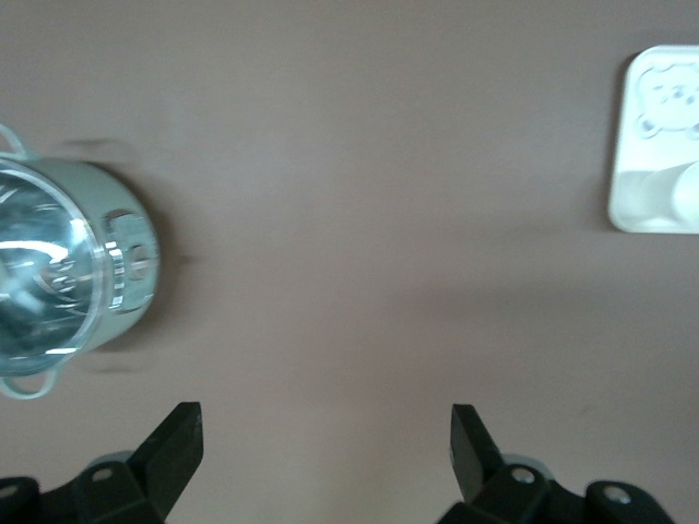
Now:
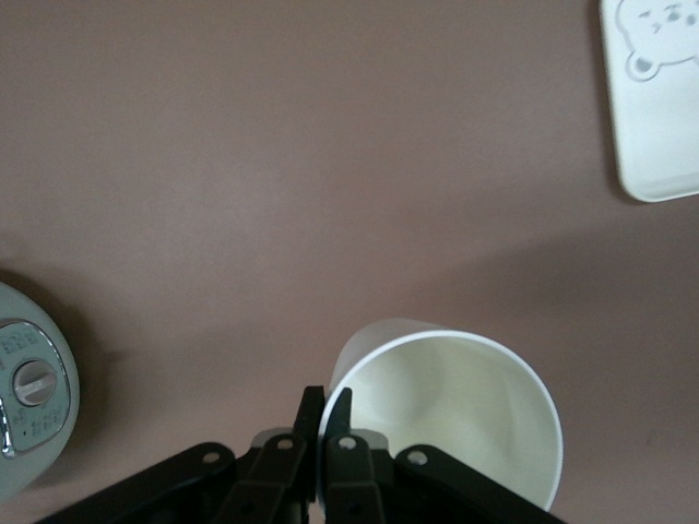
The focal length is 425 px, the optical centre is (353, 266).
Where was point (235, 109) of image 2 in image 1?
[330, 86]
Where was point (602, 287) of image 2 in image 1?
[577, 287]
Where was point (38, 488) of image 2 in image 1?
[103, 351]
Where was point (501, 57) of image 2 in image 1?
[544, 94]
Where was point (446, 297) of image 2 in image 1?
[458, 269]
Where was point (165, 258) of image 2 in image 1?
[247, 190]
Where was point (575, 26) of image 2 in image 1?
[604, 84]
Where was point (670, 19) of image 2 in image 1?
[675, 95]
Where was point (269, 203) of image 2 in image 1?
[339, 166]
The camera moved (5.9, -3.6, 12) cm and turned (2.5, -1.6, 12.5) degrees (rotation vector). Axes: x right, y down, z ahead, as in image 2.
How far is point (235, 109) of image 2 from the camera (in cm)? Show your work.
Same point in image 1: (330, 86)
Lens distortion: small
Without the rotation = (330, 86) rotated by (-2.5, 1.6, -12.5) degrees = (306, 115)
Parallax in x = 306 − 235 = 71 px
Pixels from centre = 306 − 353 = -47 px
Depth = (focal length × move right − pixels from centre × move ahead) / parallax = (425 × 5.9 − (-47) × 12) / 71 = (2507.5 − (-564)) / 71 = 3071.5 / 71 = 43.3 cm
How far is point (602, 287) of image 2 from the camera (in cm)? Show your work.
Same point in image 1: (577, 287)
Lens distortion: small
Without the rotation = (577, 287) rotated by (-2.5, 1.6, -12.5) degrees = (594, 255)
Parallax in y = 255 − 287 = -32 px
Pixels from centre = 255 − 266 = -11 px
Depth = (focal length × move down − pixels from centre × move ahead) / parallax = (425 × (-3.6) − (-11) × 12) / (-32) = (-1530 − (-132)) / (-32) = -1398 / (-32) = 43.7 cm
